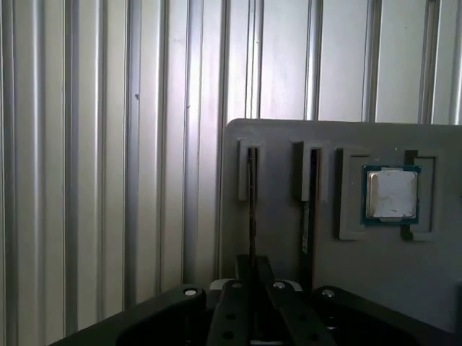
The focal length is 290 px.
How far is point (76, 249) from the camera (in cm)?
18.9
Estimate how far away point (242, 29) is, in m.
0.183
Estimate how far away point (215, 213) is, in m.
0.189
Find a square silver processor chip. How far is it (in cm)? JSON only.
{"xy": [392, 200], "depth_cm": 17.3}
